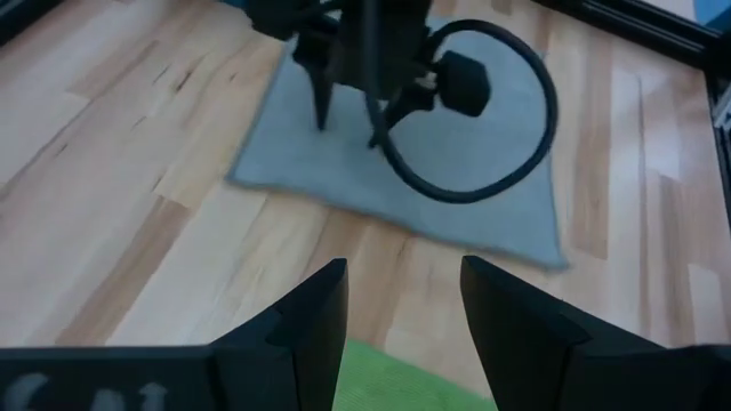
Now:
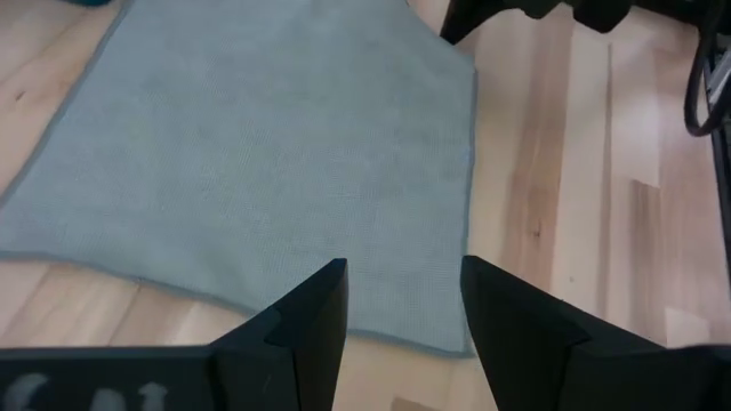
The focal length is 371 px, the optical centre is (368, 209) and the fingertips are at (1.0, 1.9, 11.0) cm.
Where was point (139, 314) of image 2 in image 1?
[332, 232]
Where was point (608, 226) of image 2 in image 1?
[645, 208]
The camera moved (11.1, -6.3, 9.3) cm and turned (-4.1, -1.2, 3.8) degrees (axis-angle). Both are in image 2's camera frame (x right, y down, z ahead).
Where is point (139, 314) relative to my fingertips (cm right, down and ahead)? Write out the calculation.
Match in image 1: (332, 232)
Lens distortion: small
Corrected for the turn = (332, 232) rotated by (4.1, 1.2, -3.8) degrees = (341, 207)
Parallax in x = 341 - 139 = 202 px
Pixels from centre = 341 - 368 = -27 px
Depth = (focal length * move right - pixels from centre * move ahead) / parallax = (371 * 11.1 - (-27) * 9.3) / 202 = (4118.1 - (-251.1)) / 202 = 4369.2 / 202 = 21.6 cm
Right of the camera: about -13.5 cm
Down from the camera: about 6.2 cm
From the fingertips = (right, down, depth) - fingertips = (-13.5, 6.2, 21.6) - (1.0, 1.9, 11.0) = (-14.5, 4.3, 10.6) cm
If I closed now, would that point be between the fingertips? no
